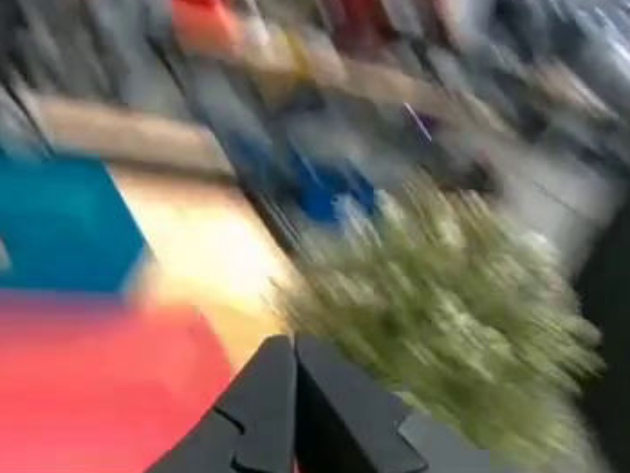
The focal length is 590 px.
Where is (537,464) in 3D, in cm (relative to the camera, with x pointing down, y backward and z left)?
(12.4, -32.9, -11.8)

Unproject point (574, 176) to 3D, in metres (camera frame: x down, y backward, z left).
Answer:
(-0.337, -3.552, -1.452)

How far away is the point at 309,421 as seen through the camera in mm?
83

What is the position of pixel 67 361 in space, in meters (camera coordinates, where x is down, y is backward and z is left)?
(0.089, -0.390, 0.175)

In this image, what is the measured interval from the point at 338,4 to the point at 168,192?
9.489 ft

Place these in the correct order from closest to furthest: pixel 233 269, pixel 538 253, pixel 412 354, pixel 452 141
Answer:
1. pixel 412 354
2. pixel 538 253
3. pixel 233 269
4. pixel 452 141

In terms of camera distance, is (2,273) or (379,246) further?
(2,273)

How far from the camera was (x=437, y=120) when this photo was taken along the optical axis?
3.313m

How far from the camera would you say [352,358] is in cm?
32.4

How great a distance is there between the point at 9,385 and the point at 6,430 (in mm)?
37

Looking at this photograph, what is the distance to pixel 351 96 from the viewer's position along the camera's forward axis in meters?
3.086

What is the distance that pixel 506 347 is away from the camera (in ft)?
1.039

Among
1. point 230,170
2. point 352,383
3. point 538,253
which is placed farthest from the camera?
point 230,170

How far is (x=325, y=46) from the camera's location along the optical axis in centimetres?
298.8

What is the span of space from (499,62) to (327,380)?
152.16 inches

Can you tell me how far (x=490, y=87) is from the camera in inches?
143.21

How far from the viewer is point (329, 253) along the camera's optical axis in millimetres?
362

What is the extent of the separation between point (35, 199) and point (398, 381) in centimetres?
39.4

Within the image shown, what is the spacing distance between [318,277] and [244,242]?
346mm

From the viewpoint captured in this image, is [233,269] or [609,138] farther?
[609,138]

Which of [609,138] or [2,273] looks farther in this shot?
[609,138]

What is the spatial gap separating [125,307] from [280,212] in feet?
1.327

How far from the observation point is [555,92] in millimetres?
3656
